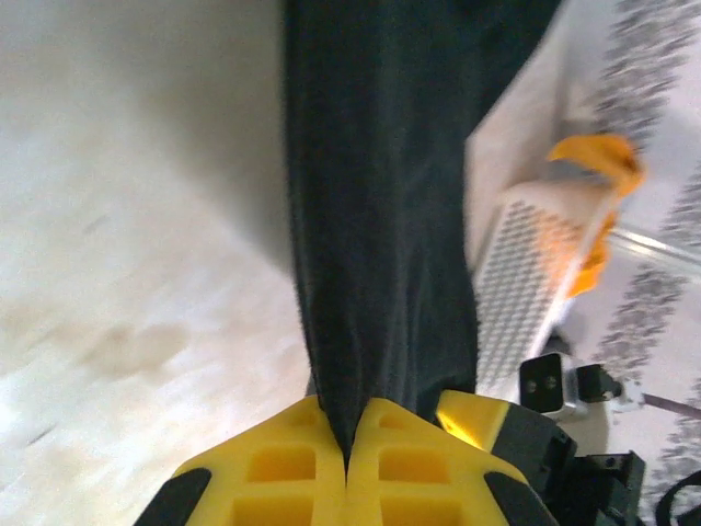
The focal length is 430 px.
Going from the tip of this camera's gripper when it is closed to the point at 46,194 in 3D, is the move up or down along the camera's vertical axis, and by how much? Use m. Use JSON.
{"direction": "up", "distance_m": 0.055}

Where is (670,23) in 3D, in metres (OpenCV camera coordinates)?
(0.312, -0.232, 0.407)

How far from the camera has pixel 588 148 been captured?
0.454 m

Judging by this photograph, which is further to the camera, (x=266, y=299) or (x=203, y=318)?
(x=266, y=299)

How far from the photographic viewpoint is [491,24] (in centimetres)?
28.4

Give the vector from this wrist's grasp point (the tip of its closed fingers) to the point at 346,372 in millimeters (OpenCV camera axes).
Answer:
(0, -12, -1)

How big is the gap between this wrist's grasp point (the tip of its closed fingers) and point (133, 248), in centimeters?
10.4

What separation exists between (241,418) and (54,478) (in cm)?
10.3

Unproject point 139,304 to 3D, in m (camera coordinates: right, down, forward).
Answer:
(-0.078, 0.014, 0.165)

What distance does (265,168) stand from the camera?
0.614 ft

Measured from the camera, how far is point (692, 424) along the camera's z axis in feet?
2.052

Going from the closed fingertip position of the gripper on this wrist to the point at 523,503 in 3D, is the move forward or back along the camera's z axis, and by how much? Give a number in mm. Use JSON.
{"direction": "back", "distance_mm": 38}

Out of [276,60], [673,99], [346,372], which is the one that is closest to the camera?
[346,372]

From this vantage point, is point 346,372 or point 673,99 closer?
point 346,372

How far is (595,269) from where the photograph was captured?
0.503 meters

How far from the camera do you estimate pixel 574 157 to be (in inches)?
17.56

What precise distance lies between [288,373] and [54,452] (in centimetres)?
13.7

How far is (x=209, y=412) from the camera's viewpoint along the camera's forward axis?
0.229m

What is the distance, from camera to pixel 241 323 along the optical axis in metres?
0.219

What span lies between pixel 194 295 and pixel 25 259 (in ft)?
0.223

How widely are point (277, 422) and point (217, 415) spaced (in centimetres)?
17.4

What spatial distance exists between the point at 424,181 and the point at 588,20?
0.335 meters

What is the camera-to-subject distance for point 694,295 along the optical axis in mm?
683

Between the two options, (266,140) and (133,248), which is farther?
(266,140)

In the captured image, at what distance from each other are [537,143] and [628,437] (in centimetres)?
47.2

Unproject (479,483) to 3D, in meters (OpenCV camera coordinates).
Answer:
(0.019, 0.031, 0.060)

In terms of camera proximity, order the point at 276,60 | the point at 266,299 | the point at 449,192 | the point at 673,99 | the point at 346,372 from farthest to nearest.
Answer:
1. the point at 673,99
2. the point at 449,192
3. the point at 266,299
4. the point at 276,60
5. the point at 346,372
